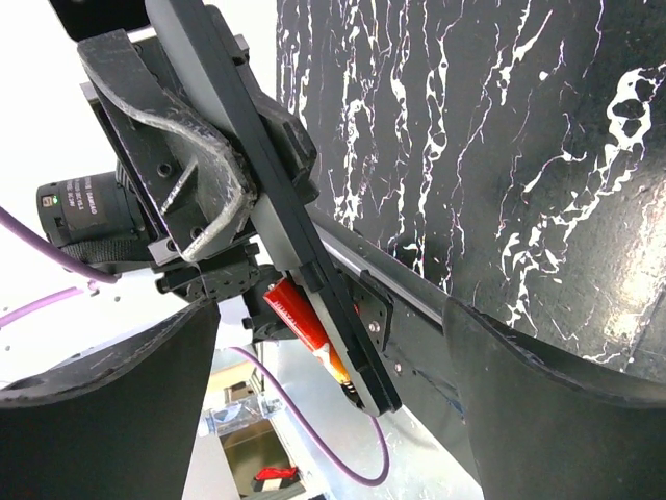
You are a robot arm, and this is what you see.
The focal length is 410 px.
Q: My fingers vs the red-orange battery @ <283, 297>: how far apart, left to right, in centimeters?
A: Left 1.6 centimeters
